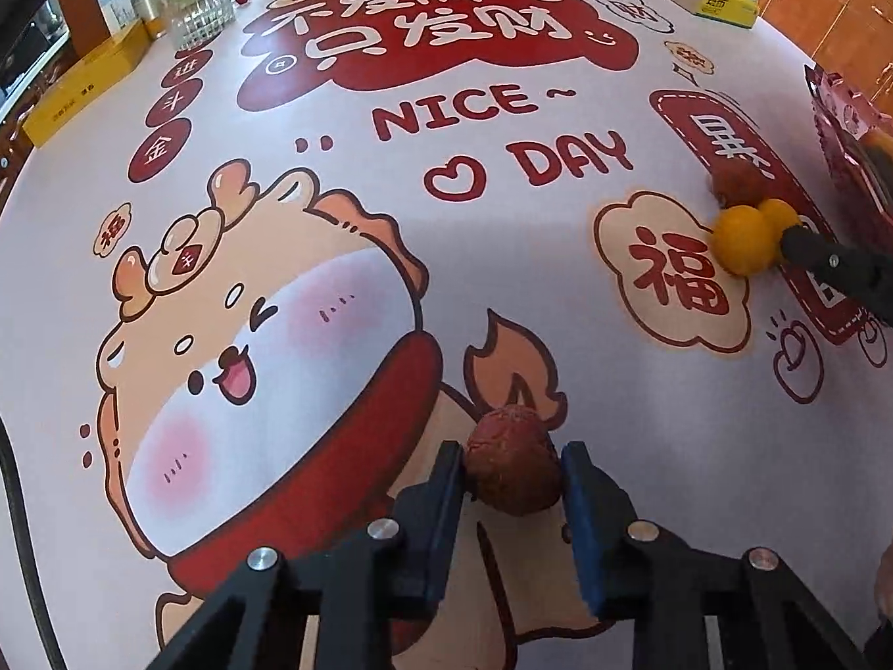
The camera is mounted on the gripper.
- If the photo were rotated 180 degrees, which side of the small orange at (744, 243) would the bumpy red-brown fruit at (509, 454) be on, left or right?
- Right.
- Rotate the picture 90 degrees clockwise. Does the small orange at (744, 243) end up above or below the bumpy red-brown fruit at (509, 454)?
- Below.
